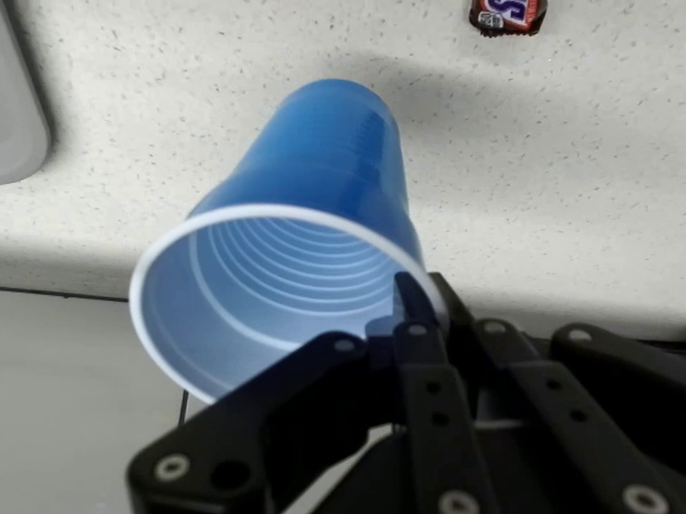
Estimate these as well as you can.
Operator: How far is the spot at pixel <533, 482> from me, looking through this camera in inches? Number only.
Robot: 3.3
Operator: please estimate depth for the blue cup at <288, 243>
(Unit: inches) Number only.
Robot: 9.0
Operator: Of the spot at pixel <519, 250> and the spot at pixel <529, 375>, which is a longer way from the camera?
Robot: spot at pixel <519, 250>
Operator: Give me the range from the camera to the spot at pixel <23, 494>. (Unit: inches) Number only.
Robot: 14.9
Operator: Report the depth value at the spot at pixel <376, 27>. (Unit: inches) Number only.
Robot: 10.9
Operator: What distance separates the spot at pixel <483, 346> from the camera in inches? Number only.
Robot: 4.7
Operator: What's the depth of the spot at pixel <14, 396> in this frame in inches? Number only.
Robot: 16.3
